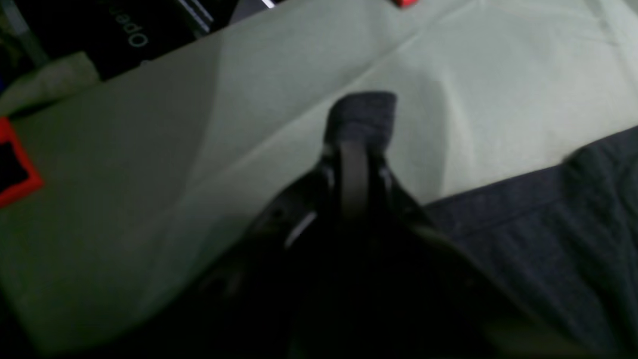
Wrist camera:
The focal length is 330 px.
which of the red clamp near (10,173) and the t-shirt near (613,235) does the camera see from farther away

t-shirt

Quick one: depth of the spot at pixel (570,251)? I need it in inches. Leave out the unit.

9.2

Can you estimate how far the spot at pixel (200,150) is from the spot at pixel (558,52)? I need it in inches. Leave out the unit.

14.4

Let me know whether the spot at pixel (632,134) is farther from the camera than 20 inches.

no

